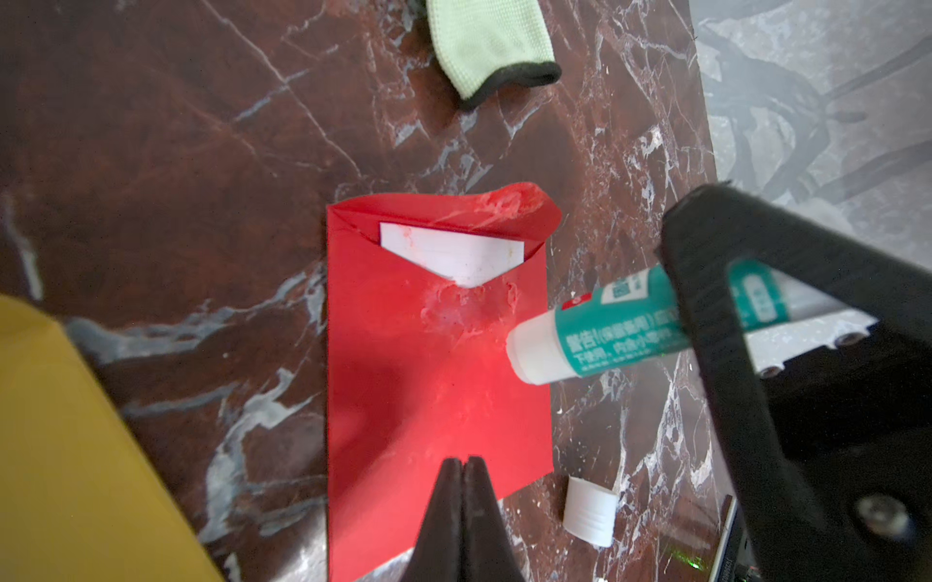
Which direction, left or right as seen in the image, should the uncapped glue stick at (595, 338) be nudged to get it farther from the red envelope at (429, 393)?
Right
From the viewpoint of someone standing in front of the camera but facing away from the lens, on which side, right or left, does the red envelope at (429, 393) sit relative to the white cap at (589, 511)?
Left
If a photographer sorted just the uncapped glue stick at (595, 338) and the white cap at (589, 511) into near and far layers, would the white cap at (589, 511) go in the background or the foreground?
The background
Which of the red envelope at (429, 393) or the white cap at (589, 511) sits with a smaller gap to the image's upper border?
The red envelope
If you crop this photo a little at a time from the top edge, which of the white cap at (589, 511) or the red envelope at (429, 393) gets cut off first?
The red envelope
